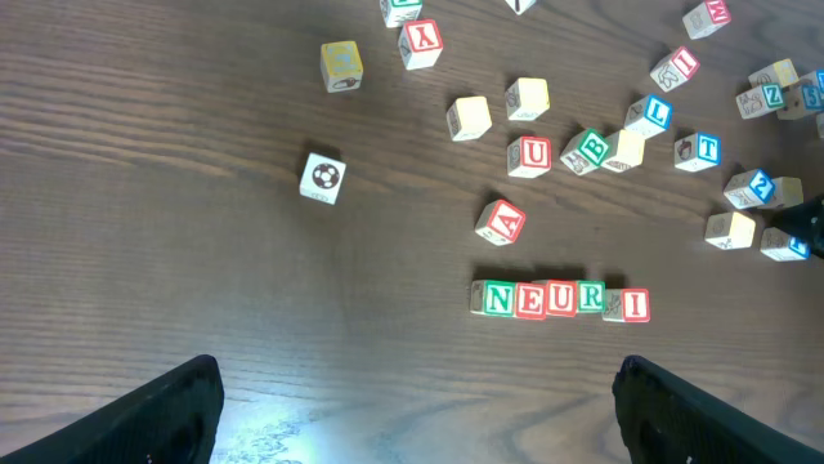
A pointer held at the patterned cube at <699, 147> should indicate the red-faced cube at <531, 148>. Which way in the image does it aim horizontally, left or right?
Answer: left
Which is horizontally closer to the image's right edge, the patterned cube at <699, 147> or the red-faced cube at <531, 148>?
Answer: the patterned cube
